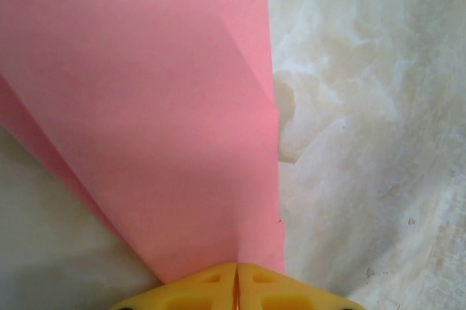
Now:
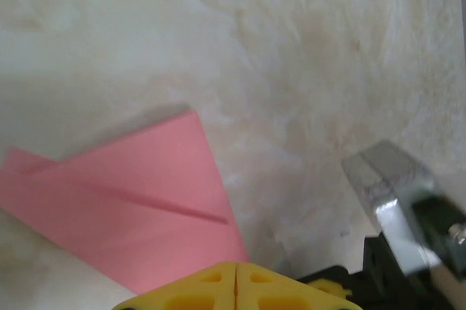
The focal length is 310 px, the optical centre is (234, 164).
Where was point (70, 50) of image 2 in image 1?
out of view
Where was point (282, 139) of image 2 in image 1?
[396, 90]
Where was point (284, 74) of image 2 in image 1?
[420, 5]
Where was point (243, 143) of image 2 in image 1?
[363, 80]
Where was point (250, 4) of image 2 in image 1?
out of view
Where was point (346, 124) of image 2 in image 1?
[449, 94]
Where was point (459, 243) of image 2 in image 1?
out of view
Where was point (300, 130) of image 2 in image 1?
[413, 85]
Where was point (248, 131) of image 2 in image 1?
[371, 66]
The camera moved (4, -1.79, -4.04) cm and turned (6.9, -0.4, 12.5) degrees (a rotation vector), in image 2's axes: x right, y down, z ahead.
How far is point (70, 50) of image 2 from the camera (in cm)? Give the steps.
Match in image 1: out of view, so can't triangulate
Estimated depth ≈ 10.9 cm
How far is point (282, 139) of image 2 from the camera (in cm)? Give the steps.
Match in image 1: (396, 90)
Lens distortion: small
With the camera's turn undone = (396, 90) rotated by (-6.9, 0.4, -12.5) degrees = (379, 96)
Parallax in x = 379 - 282 = 97 px
Pixels from centre = 379 - 234 = 145 px
Depth = (focal length · move right - pixels from centre · move ahead) / parallax = (310 · 4 - 145 · (-4.04)) / 97 = (1240 - (-585.8)) / 97 = 1825.8 / 97 = 18.8 cm
